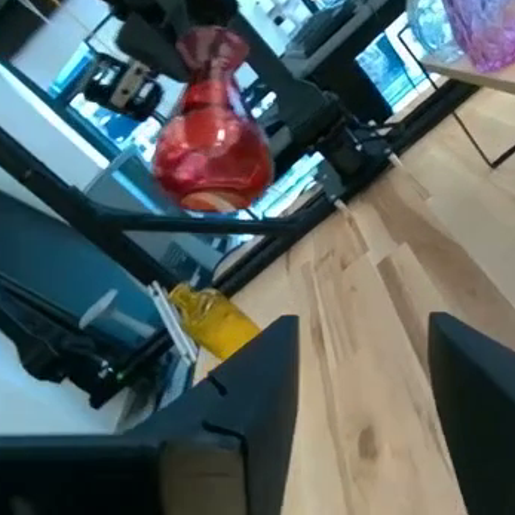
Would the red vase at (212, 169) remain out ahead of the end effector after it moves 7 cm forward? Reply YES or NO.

YES

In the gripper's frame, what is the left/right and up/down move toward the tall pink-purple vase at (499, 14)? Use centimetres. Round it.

10 cm to the right; 9 cm up

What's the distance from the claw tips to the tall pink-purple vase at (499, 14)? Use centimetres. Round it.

28 cm

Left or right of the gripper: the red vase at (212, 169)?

left

